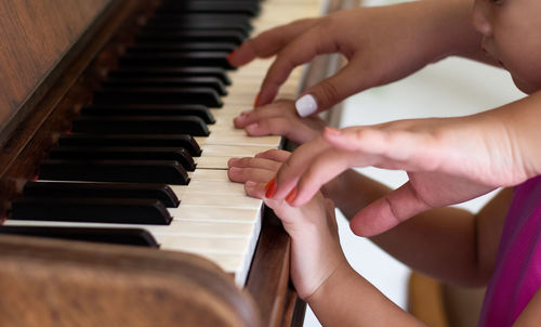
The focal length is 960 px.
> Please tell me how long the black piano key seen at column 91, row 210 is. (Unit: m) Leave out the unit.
0.090
